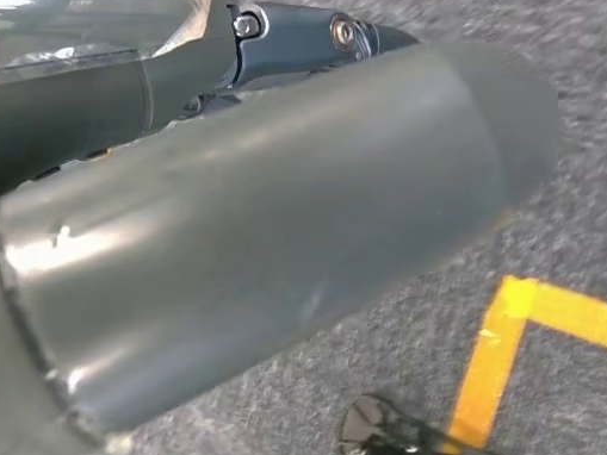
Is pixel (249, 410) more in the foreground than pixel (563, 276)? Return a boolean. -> false
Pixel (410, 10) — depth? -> approx. 492 mm
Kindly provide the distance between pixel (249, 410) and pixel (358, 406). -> approx. 137 mm
